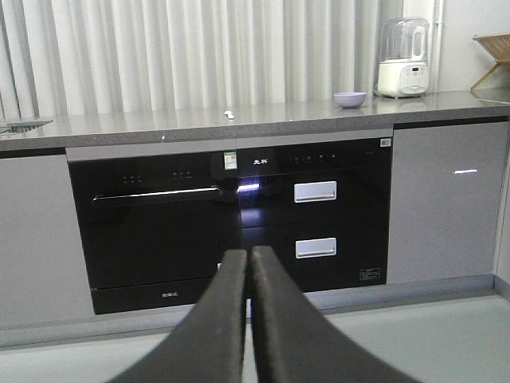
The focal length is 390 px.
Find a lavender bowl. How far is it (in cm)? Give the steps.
Position in the image: (349, 99)
Edge pixels: (335, 101), (364, 99)
Apparent size = sqrt((364 - 335)^2 + (101 - 99)^2) = 29 px
Physical size ≈ 11.4 cm
Distance = focal length * physical size / apparent size = 390 * 11.4 / 29 = 153.3 cm
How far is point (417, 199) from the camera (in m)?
1.540
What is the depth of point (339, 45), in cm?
196.7
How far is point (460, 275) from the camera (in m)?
1.667
